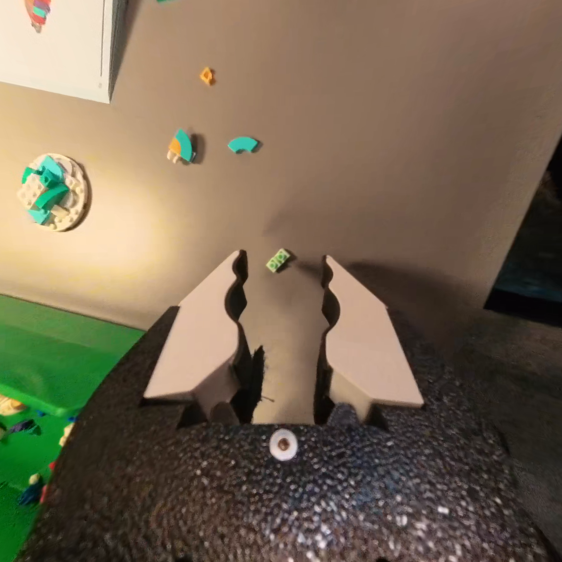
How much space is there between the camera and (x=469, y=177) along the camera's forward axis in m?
0.15

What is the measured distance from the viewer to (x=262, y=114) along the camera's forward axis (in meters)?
0.17

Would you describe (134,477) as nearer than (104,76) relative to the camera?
Yes

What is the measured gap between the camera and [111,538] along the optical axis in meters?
0.04

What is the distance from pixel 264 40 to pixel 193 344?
206mm

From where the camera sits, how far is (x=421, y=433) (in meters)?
0.06

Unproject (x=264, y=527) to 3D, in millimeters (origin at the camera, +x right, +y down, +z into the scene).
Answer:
(-3, 41, 40)

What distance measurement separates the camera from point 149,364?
0.07m

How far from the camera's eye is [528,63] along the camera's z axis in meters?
0.14

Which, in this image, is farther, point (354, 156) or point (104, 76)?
point (104, 76)

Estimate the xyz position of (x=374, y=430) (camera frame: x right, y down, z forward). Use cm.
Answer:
(2.1, 3.3, 5.2)

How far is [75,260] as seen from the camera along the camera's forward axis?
0.20 m

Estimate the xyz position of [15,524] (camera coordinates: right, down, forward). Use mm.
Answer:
(-228, 209, 203)

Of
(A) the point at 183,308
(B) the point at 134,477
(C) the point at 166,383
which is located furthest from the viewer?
(A) the point at 183,308

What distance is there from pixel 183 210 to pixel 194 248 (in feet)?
0.10

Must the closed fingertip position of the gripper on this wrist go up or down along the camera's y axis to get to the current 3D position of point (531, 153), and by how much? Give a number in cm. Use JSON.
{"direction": "up", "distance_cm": 6.0}

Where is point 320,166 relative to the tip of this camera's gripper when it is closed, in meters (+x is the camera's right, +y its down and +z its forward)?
(0.027, -0.063, 0.010)

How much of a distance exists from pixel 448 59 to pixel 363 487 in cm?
21.8

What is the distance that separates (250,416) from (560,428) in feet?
3.99

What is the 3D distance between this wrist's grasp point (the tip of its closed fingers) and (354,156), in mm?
84

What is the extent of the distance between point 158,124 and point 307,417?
9.80 inches

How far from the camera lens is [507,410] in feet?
2.71

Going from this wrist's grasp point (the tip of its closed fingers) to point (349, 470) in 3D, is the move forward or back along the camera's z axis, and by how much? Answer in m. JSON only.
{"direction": "back", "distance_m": 0.106}

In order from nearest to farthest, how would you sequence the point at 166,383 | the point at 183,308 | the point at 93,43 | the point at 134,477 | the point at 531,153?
the point at 134,477, the point at 166,383, the point at 183,308, the point at 531,153, the point at 93,43

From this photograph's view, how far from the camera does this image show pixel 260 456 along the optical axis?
48mm

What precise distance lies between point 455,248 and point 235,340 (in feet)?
0.49

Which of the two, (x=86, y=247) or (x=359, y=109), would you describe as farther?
(x=86, y=247)
